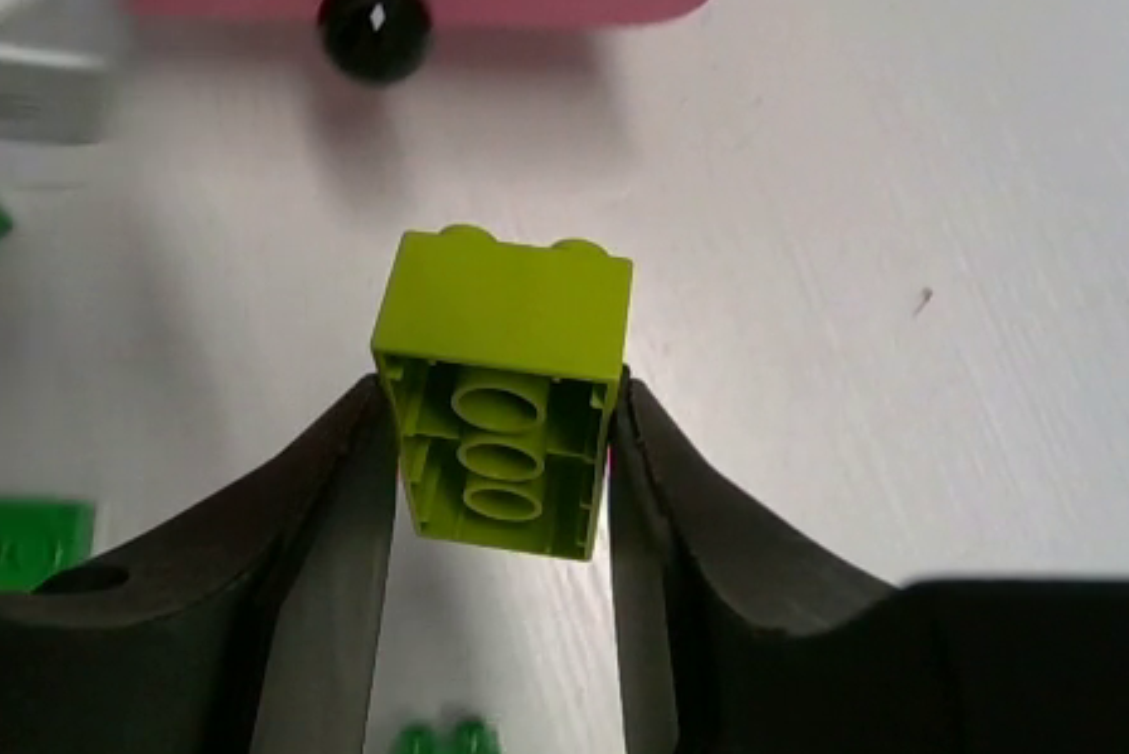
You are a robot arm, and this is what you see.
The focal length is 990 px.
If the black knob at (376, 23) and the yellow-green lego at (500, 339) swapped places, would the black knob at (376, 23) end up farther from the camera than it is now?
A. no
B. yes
A
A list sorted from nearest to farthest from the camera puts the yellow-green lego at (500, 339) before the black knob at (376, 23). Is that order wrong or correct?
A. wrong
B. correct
B
